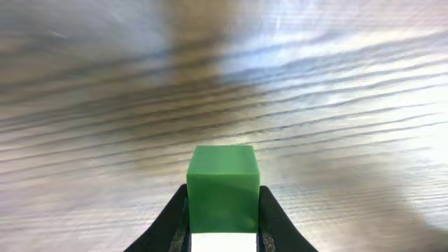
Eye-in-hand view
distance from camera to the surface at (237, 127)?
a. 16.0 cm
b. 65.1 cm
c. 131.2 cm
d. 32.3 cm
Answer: a. 16.0 cm
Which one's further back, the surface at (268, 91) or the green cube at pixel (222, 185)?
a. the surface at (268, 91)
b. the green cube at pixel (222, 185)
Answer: a. the surface at (268, 91)
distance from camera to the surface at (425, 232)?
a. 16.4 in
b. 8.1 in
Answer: b. 8.1 in
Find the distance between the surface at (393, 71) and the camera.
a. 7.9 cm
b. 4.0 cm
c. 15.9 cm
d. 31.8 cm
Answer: c. 15.9 cm
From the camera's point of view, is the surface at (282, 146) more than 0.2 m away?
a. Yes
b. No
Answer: b. No
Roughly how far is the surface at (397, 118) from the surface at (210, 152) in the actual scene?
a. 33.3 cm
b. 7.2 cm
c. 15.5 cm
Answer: c. 15.5 cm
